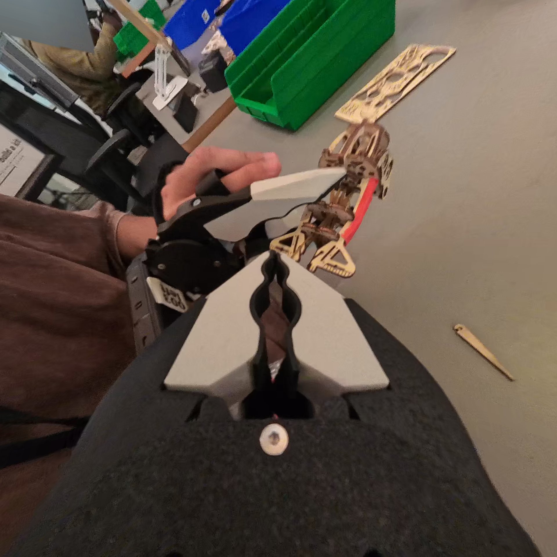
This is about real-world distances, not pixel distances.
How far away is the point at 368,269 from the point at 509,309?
12.4 centimetres

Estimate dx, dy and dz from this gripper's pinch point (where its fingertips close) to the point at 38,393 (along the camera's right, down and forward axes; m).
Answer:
(-0.185, 0.104, 0.028)

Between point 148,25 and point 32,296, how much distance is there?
1.021 meters

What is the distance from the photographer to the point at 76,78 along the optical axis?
1.537 meters

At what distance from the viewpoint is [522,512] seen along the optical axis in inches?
6.09

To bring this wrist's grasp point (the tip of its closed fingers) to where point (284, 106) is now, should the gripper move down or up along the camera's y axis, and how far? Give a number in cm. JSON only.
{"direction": "up", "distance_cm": 29.3}

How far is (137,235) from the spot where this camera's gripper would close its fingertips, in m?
0.253

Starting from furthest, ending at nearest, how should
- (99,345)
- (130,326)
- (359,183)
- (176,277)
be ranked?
1. (130,326)
2. (99,345)
3. (176,277)
4. (359,183)

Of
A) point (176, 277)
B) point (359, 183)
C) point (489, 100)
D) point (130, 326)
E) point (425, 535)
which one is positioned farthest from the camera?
point (489, 100)

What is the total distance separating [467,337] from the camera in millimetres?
203

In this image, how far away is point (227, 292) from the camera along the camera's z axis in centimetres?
9.9

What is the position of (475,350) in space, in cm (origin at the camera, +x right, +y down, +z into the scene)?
(16.9, 6.2, 20.0)

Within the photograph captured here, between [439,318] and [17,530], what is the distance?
0.333 meters

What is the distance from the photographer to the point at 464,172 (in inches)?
10.65

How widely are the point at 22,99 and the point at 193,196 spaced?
155.4 cm

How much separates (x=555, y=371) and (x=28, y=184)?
77.4 cm

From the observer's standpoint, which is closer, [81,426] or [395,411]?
[395,411]

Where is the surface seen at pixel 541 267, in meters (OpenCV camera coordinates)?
(0.228, -0.009, 0.203)

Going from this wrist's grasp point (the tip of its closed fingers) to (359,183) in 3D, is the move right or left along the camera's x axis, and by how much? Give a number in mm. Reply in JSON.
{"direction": "right", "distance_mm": 58}

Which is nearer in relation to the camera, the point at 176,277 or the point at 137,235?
the point at 176,277

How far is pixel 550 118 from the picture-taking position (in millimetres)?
251

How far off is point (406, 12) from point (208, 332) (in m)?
0.716

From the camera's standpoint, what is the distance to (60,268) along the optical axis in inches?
9.15

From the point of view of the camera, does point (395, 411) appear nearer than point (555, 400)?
Yes

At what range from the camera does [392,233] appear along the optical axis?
281 mm

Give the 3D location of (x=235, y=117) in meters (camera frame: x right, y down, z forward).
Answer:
(-0.116, -0.431, 0.627)

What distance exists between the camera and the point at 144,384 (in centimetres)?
6.4
